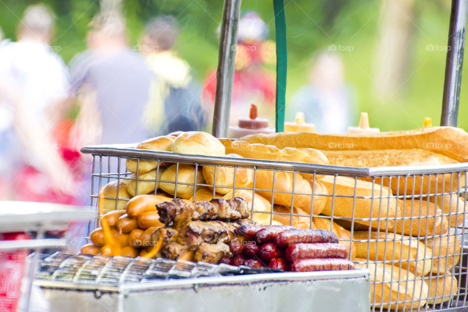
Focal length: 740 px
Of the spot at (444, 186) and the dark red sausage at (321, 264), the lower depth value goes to the dark red sausage at (321, 264).
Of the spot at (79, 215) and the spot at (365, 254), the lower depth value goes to the spot at (79, 215).
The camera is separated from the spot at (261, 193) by 5.5 feet.
